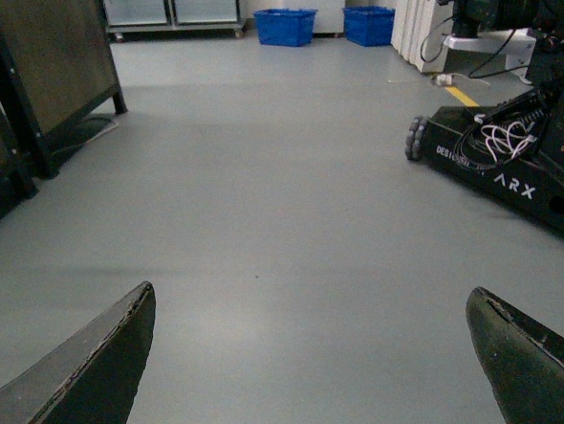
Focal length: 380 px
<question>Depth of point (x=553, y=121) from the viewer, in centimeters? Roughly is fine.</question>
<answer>Roughly 90cm</answer>
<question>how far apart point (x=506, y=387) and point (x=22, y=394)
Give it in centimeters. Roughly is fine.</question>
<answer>Roughly 10cm</answer>
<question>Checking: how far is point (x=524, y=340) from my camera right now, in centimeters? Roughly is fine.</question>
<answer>Roughly 8cm</answer>
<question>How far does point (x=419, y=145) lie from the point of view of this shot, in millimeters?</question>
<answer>Roughly 1227mm</answer>
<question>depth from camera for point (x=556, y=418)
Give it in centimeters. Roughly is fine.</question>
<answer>Roughly 7cm</answer>
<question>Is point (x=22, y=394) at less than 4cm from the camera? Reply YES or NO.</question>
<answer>NO</answer>
